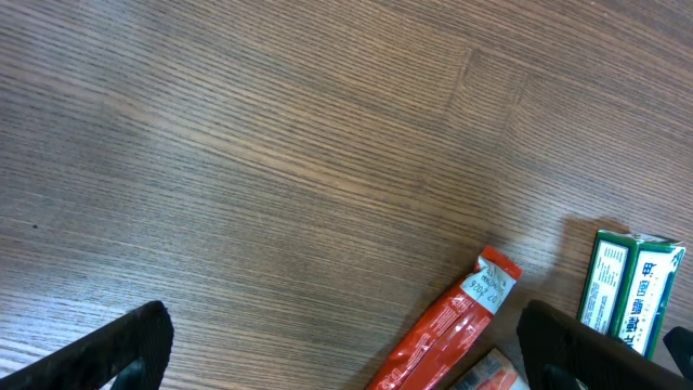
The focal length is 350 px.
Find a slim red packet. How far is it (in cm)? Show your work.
Position in the image: (434, 346)
Edges: (426, 313), (468, 348)
Span in the image = sqrt((468 - 426)^2 + (348 - 313)^2) = 55 px
Physical span ≈ 3.0 cm
Distance from the camera = focal length * physical span / span in the image = 350 * 3.0 / 55 = 19.1 cm
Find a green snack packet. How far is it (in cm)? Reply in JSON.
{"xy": [636, 259], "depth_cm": 19.3}
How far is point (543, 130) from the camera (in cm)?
20.5
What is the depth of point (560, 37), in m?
0.199
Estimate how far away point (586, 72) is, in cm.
20.4
